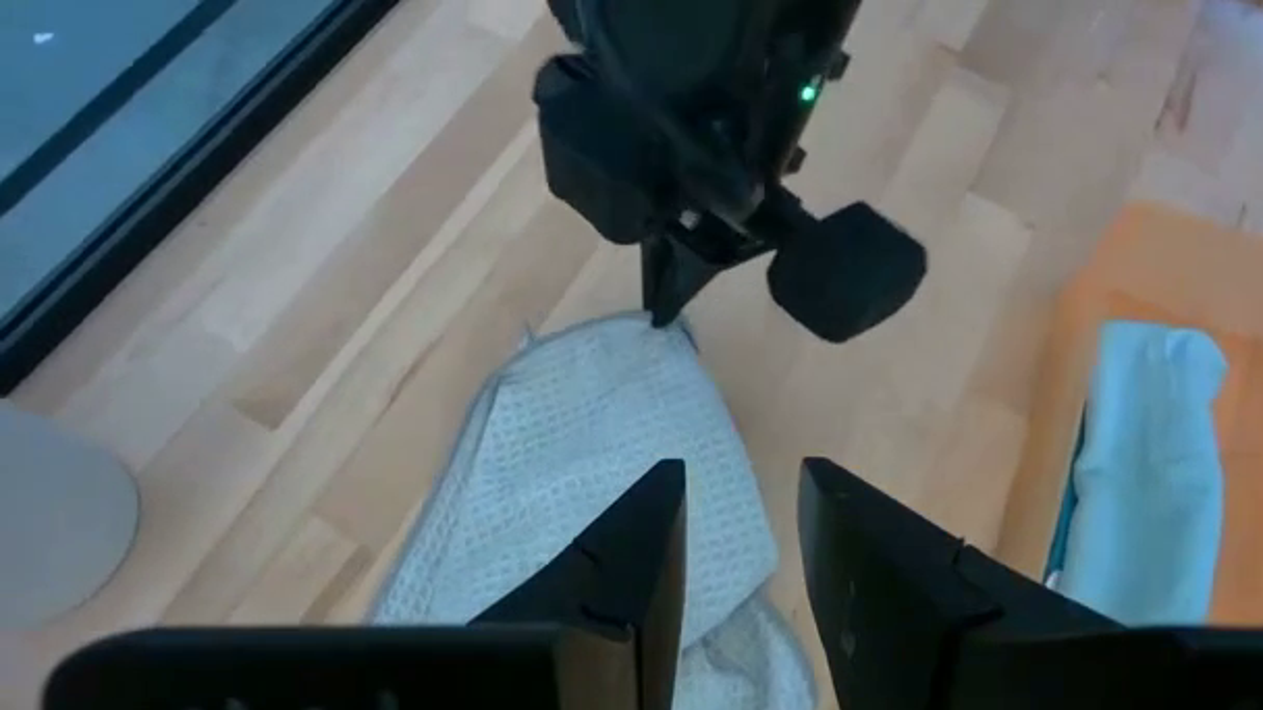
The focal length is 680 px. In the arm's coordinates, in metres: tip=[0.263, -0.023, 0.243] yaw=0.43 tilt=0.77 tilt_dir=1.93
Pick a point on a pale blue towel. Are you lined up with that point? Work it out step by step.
Pale blue towel: pixel (1147, 520)
Where the gripper would land if lowered straight down: (659, 623)
Error right in the image ≈ 0.243 m
Error up in the image ≈ 0.046 m
Image right, in the arm's axes = (cos(yaw), sin(yaw)) = (cos(0.43), sin(0.43)) = (0.909, 0.417)
Image up, in the arm's axes = (-sin(yaw), cos(yaw)) = (-0.417, 0.909)
Move = error right × image right + error up × image up = 0.243 × (0.909, 0.417) + 0.046 × (-0.417, 0.909) = (0.202, 0.143) m
New position = tip + move = (0.263, -0.023) + (0.202, 0.143) = (0.465, 0.120) m
Distance to move = √(0.202² + 0.143²) = 0.247 m
Lined up (within 0.02 m)? 0.247 ≥ 0.02, so no
